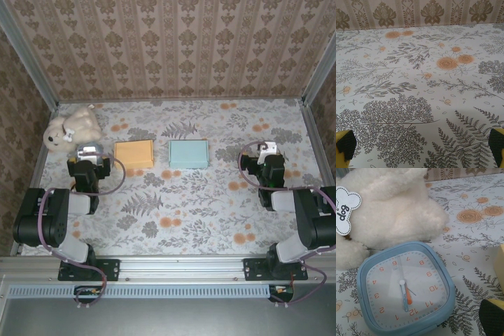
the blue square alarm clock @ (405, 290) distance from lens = 15.4 centimeters
